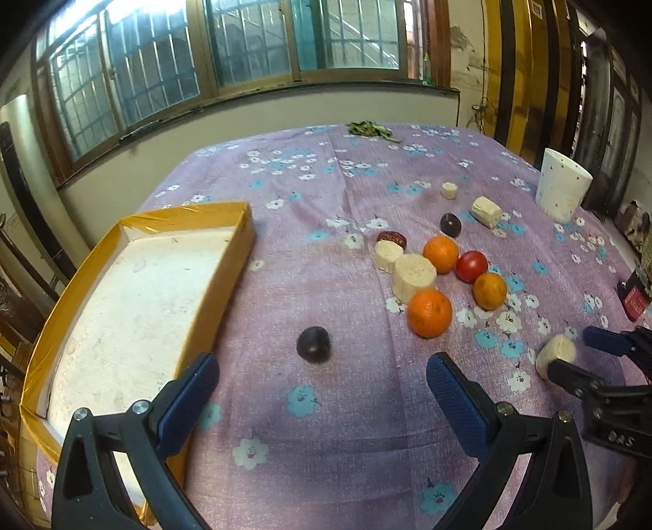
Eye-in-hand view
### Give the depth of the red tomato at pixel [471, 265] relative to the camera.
19.4 cm

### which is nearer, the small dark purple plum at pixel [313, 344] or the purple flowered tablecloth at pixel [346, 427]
The purple flowered tablecloth

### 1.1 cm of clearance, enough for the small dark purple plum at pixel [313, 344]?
Nope

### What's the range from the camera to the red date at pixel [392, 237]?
23.6 cm

